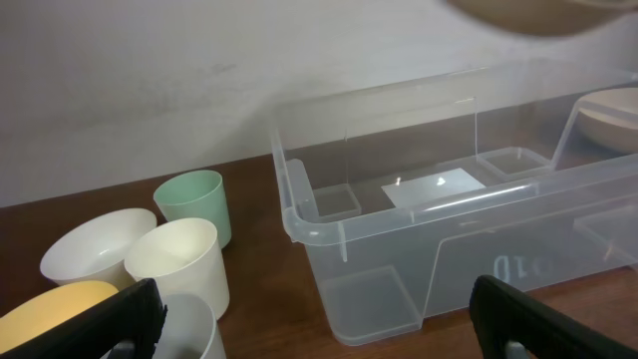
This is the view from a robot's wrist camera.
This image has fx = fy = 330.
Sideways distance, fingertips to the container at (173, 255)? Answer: Best guess: 143 mm to the left.
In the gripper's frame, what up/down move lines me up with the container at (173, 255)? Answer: The gripper's vertical error to the container at (173, 255), expressed in its own frame, is 132 mm down.
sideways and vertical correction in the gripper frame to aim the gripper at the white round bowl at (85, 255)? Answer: It's 292 mm to the left and 187 mm down.
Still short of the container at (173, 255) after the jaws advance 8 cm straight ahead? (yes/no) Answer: yes
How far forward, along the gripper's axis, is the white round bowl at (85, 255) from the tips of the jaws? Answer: Around 244 mm forward.
